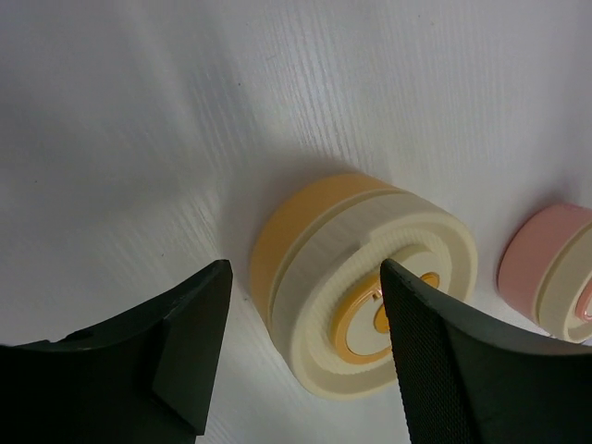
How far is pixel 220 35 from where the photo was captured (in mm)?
158

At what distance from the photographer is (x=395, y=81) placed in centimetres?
20.5

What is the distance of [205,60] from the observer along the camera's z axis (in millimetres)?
159

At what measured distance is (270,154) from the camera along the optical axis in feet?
0.62

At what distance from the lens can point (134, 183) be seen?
0.17 m

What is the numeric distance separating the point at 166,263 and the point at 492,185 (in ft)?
0.80

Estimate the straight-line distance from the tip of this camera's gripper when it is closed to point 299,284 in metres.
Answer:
0.01

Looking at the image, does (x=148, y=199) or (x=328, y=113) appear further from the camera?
(x=328, y=113)

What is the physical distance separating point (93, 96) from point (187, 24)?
0.160ft

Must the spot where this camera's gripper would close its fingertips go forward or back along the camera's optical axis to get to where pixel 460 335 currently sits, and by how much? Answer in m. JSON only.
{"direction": "back", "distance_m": 0.075}

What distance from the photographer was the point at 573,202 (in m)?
0.34

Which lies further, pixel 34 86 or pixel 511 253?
pixel 511 253

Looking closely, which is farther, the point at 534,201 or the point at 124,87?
the point at 534,201

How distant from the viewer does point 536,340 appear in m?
0.07

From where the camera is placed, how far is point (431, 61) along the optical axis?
8.30 inches

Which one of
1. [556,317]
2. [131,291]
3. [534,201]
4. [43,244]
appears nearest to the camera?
[43,244]

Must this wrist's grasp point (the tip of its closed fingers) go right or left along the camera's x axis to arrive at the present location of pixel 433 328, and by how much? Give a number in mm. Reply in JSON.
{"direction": "right", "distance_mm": 31}

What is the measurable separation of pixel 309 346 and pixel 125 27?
15.8cm

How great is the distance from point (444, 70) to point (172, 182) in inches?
6.75

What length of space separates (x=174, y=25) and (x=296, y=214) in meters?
0.10

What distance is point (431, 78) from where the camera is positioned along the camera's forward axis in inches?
8.48

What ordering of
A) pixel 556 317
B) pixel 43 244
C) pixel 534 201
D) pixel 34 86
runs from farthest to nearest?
pixel 534 201 → pixel 556 317 → pixel 43 244 → pixel 34 86

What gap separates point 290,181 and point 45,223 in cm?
11.7

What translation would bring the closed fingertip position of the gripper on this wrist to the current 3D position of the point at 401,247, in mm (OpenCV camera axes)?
(47, -7, 23)

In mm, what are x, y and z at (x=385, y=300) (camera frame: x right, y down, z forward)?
(34, 31, 144)

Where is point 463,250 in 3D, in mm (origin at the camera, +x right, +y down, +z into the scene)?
(85, 14, 188)

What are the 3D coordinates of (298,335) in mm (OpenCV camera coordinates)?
(-1, 50, 160)
